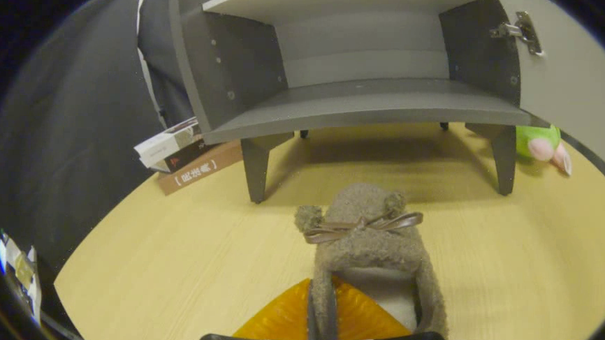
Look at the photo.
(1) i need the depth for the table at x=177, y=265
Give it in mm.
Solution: Roughly 222 mm
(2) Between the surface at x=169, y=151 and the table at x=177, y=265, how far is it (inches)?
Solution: Roughly 11.7 in
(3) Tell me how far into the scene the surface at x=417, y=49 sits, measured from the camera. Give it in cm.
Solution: Roughly 33.5 cm
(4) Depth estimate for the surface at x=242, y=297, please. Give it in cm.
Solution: Roughly 17.1 cm
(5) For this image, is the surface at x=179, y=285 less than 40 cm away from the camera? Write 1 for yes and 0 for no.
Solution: 1
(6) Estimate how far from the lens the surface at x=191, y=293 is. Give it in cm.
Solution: Roughly 18.0 cm
